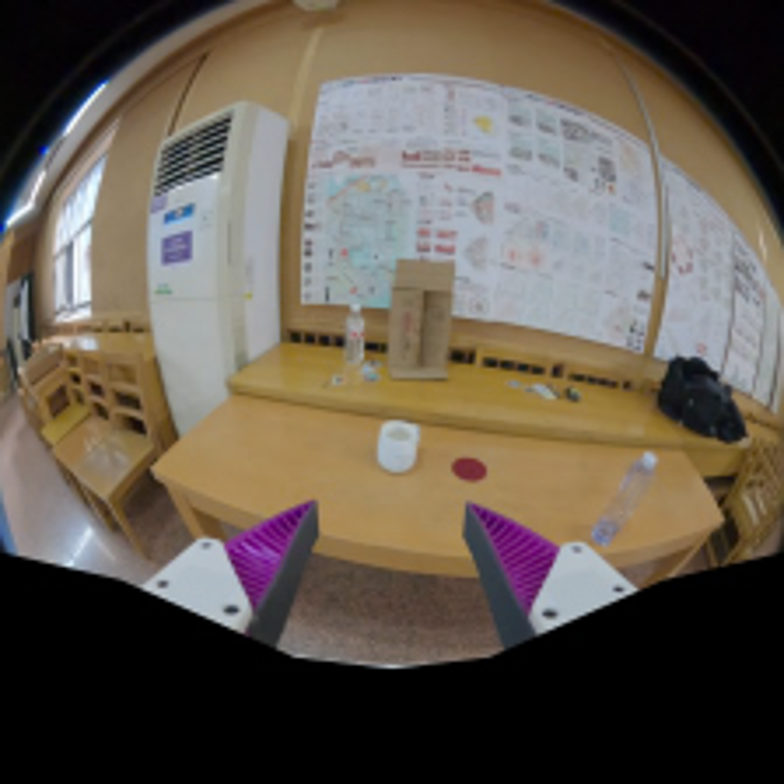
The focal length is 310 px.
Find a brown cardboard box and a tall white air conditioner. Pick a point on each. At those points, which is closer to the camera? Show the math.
Brown cardboard box: at (421, 316), depth ≈ 111.0 cm
Tall white air conditioner: at (215, 264), depth ≈ 85.4 cm
Comparison: 85.4 < 111.0
Closer to the camera: tall white air conditioner
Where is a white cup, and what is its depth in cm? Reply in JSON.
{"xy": [397, 442], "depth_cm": 66.4}
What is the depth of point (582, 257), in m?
1.018
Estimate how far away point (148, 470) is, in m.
1.375
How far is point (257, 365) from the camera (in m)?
1.103
